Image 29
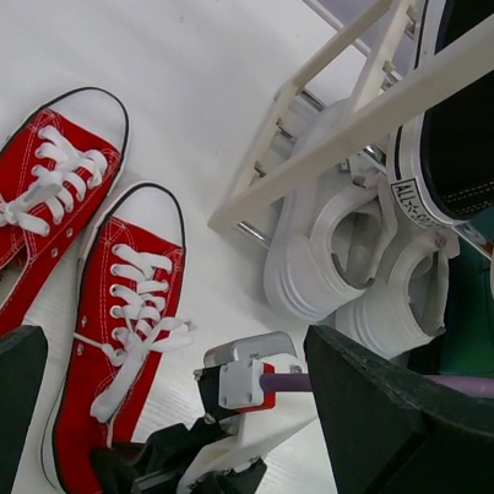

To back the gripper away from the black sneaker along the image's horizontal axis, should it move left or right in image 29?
left
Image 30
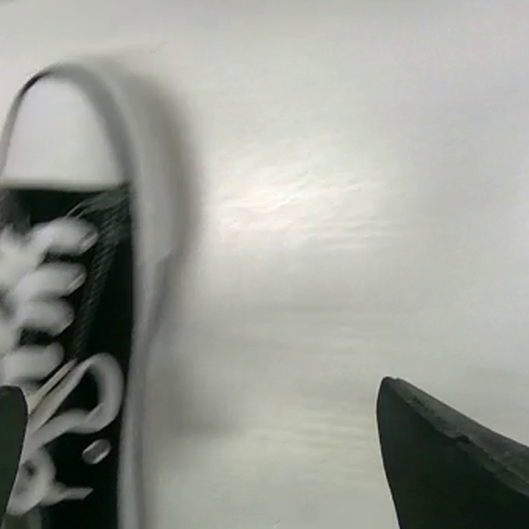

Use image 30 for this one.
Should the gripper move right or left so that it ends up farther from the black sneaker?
right
